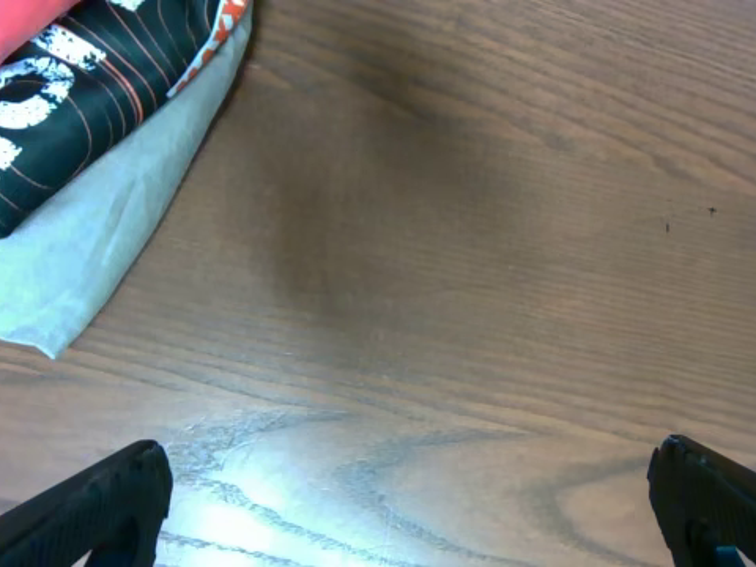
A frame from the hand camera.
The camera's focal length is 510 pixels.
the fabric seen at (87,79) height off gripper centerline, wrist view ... 5.5 centimeters up.
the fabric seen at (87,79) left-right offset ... 14.4 centimeters to the left.
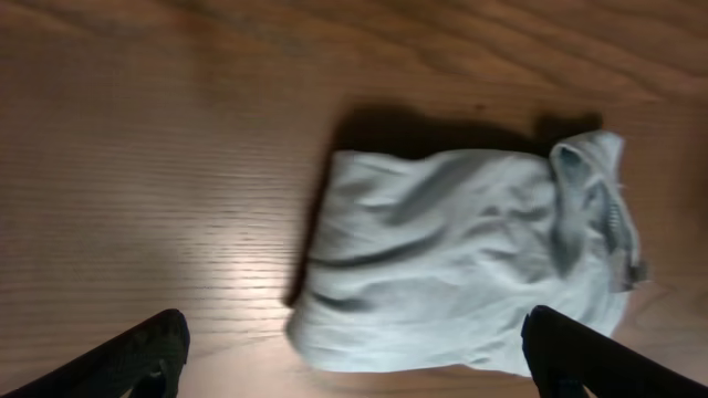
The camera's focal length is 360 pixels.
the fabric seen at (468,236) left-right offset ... 6.6 centimeters to the right.
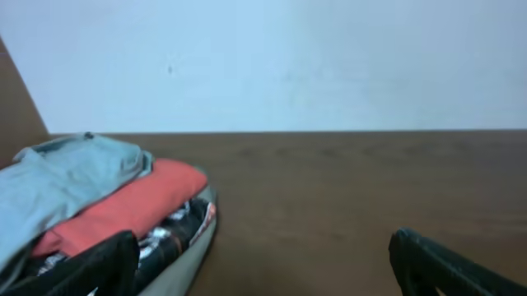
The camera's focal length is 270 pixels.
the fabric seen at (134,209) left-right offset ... 16.7 centimeters to the left.
